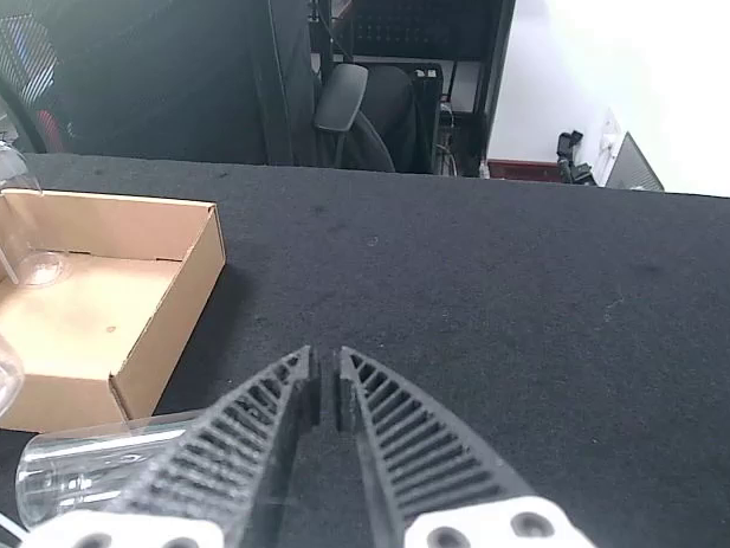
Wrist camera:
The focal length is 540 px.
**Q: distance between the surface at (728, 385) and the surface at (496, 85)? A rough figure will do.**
Looks like 1443mm.

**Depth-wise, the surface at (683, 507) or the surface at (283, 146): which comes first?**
the surface at (683, 507)

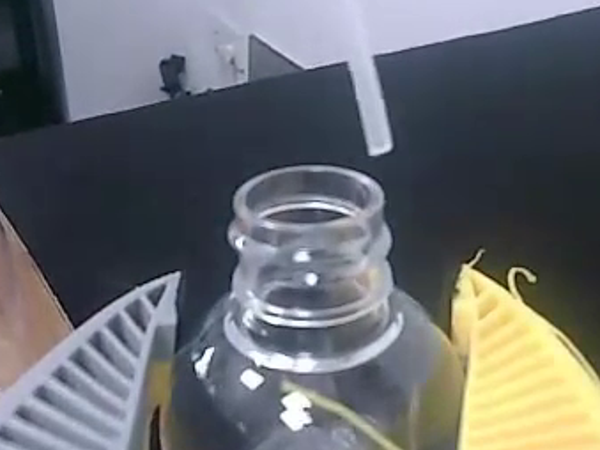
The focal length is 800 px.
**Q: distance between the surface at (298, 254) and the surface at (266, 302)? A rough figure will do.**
Looks like 9mm.

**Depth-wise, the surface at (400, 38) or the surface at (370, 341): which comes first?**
the surface at (370, 341)

